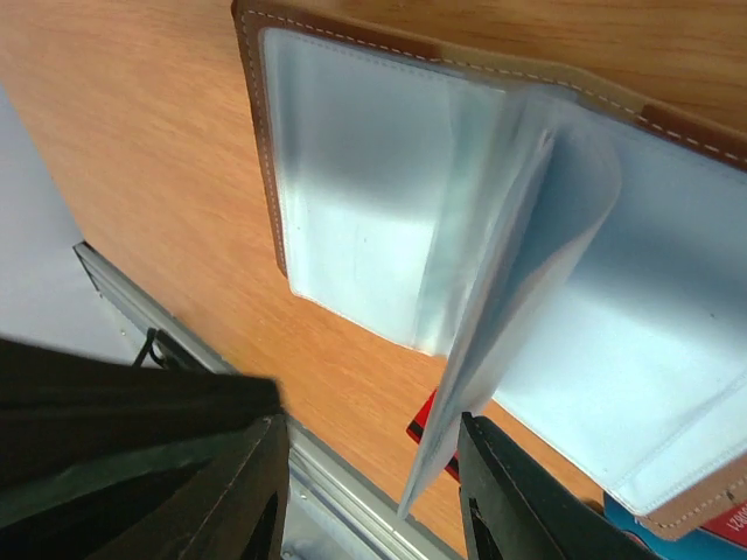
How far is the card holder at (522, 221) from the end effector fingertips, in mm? 58 millimeters
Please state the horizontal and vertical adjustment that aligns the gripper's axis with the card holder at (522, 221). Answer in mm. 33 millimeters to the right / 38 millimeters up
